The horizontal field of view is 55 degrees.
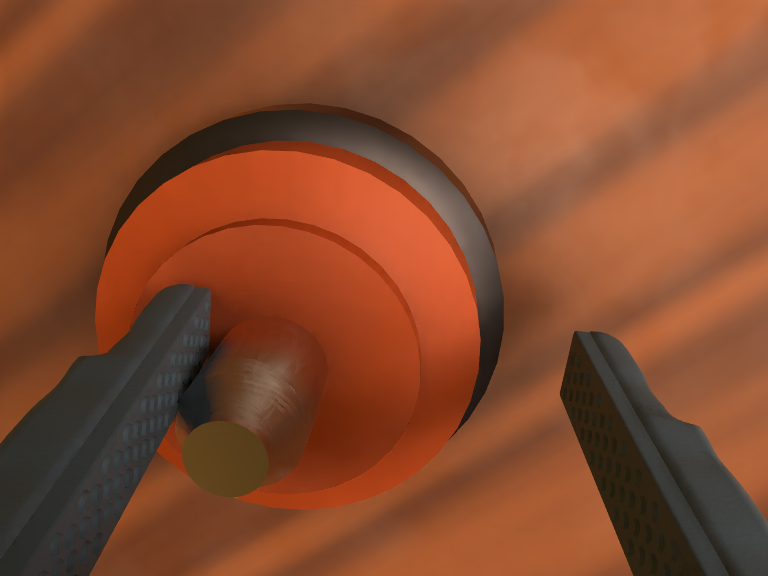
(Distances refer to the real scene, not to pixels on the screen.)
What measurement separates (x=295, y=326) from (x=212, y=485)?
0.04 m

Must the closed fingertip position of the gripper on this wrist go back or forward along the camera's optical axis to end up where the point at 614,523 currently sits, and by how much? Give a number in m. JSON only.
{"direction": "back", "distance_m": 0.040}

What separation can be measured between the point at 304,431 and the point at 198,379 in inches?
0.89

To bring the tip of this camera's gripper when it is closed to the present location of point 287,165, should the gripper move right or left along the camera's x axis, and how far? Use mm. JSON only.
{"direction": "left", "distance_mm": 23}

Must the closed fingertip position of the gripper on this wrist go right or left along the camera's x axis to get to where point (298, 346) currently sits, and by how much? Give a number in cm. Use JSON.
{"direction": "left", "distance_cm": 1.9}

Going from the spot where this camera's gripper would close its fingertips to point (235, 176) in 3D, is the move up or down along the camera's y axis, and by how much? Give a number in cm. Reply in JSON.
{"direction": "up", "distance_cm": 3.7}

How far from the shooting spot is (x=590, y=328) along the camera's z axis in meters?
0.21

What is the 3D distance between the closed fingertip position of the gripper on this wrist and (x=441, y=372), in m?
0.02

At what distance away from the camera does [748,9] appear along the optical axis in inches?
7.09

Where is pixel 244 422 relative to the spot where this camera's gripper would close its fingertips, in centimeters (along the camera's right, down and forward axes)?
(-2.6, 1.2, -3.5)

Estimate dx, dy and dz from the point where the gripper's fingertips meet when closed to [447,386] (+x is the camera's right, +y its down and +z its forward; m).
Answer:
(0.014, 0.011, 0.010)

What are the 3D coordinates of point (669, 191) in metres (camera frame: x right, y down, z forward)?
(0.076, -0.026, 0.196)

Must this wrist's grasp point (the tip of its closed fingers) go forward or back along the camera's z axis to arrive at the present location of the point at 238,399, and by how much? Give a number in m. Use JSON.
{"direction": "back", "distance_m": 0.032}

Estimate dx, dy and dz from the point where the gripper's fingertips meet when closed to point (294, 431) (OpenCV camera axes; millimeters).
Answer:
(-18, 15, -28)

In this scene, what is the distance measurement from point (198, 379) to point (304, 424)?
0.02 meters

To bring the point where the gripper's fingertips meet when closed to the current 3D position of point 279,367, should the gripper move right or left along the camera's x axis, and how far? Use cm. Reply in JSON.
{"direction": "left", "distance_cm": 2.2}

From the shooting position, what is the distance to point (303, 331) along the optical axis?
16.4 centimetres

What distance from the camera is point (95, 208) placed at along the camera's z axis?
211 millimetres

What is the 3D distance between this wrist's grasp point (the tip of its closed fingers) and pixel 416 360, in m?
0.008

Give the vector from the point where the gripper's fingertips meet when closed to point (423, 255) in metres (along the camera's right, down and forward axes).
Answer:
(0.008, -0.020, 0.000)
